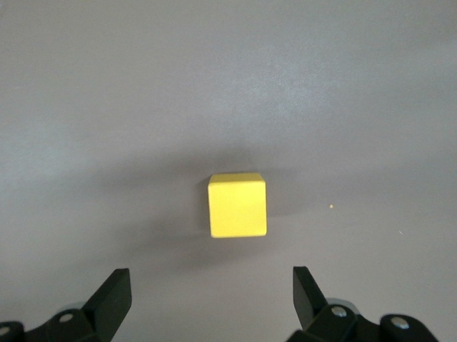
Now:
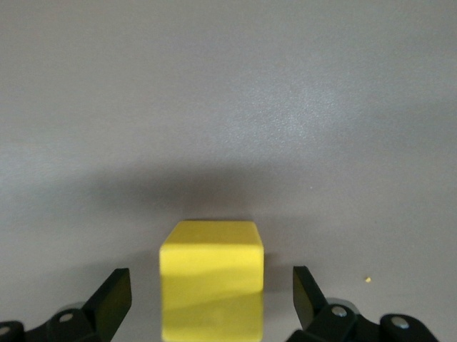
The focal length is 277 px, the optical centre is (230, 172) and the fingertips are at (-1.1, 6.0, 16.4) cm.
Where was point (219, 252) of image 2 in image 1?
[240, 185]
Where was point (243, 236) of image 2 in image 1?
[253, 177]
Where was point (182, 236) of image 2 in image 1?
[219, 179]
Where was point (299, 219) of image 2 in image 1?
[287, 169]
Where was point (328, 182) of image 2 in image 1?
[304, 146]
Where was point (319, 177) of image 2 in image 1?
[299, 143]
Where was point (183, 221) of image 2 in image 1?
[215, 174]
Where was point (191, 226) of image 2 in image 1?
[221, 175]
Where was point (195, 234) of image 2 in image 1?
[226, 178]
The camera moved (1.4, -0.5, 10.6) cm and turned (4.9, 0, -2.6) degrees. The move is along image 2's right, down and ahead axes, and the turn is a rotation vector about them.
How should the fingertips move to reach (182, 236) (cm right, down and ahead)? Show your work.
In image 1: (219, 179)
Lens distortion: small
With the camera's turn undone = (219, 179) rotated by (-4.9, 0, 2.6) degrees = (218, 202)
Shift in x = 218 − 182 = 36 px
Pixels from centre = 218 − 230 = -12 px
Depth = (focal length × move right − pixels from centre × move ahead) ÷ shift = (277 × 1.4 − (-12) × 10.6) ÷ 36 = (387.8 − (-127.2)) ÷ 36 = 515 ÷ 36 = 14.3 cm
Right of the camera = (x − centre x) × depth ÷ focal length = (182 − 230) × 14.3 ÷ 277 = -2.5 cm
Down from the camera = (y − centre y) × depth ÷ focal length = (236 − 172) × 14.3 ÷ 277 = 3.3 cm
From the fingertips = (right, down, depth) − fingertips = (-2.5, 3.3, 14.3) − (-1.1, 6.0, 16.4) = (-1.4, -2.7, -2.1) cm
Between the fingers? no
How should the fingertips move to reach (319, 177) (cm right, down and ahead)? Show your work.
In image 1: (299, 143)
Lens distortion: small, but the parallax is too slight for a reliable depth
Estimated depth ≈ 17.6 cm
Right of the camera = (x − centre x) × depth ÷ focal length = (319 − 230) × 17.6 ÷ 277 = 5.7 cm
Down from the camera = (y − centre y) × depth ÷ focal length = (177 − 172) × 17.6 ÷ 277 = 0.3 cm
From the fingertips = (right, down, depth) − fingertips = (5.7, 0.3, 17.6) − (-1.1, 6.0, 16.4) = (6.8, -5.7, 1.2) cm
Between the fingers? no
